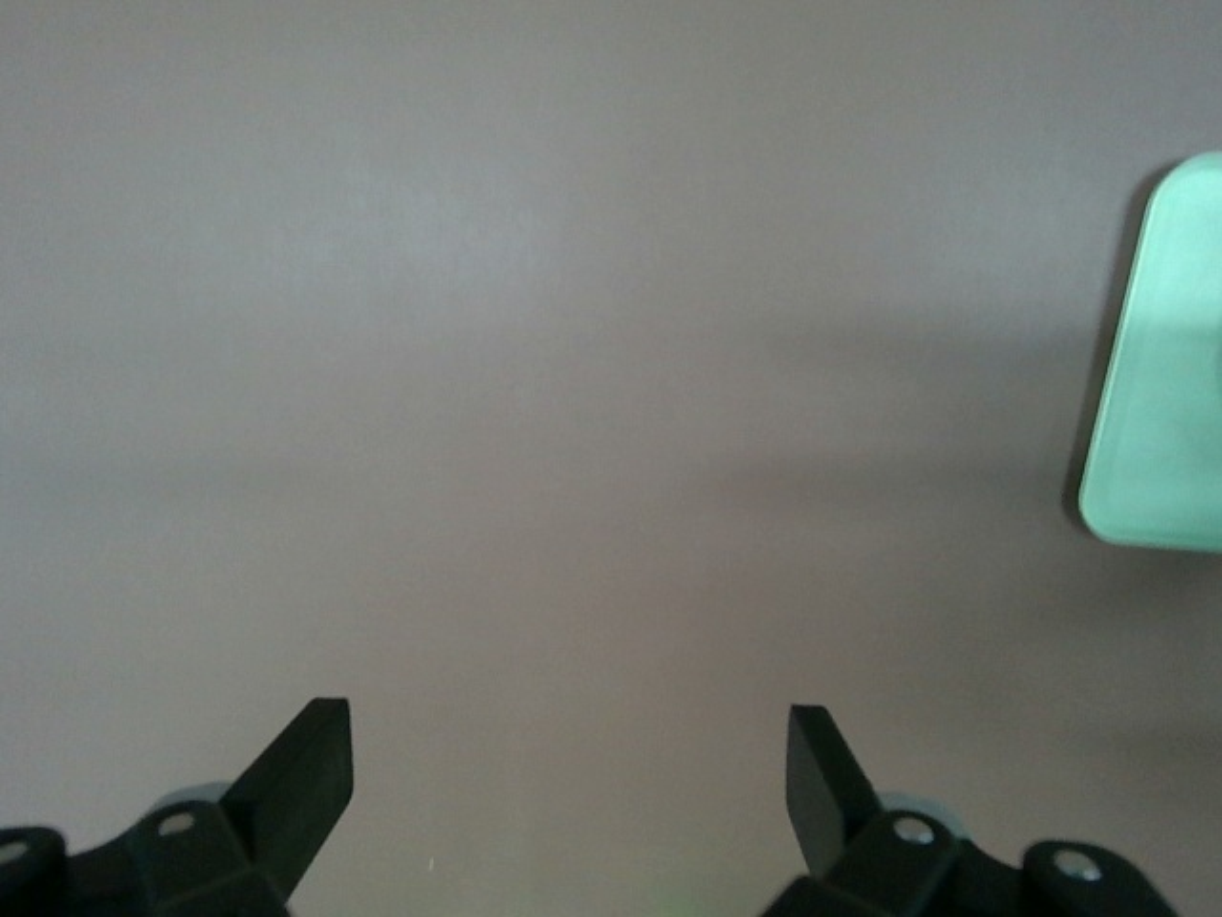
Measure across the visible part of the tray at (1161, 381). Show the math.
Actual size ~ 25.5 cm
Edges: (1142, 188), (1142, 547)
Size in the image = 547 - 188 = 359 px
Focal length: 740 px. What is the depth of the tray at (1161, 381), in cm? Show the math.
Distance = focal length * actual size / size in the image = 740 * 25.5 / 359 = 52.6 cm
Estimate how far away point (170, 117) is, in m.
0.517
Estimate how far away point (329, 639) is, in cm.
60.6
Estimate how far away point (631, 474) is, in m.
0.559
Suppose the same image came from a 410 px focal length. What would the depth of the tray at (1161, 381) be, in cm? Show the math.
Distance = focal length * actual size / size in the image = 410 * 25.5 / 359 = 29.1 cm
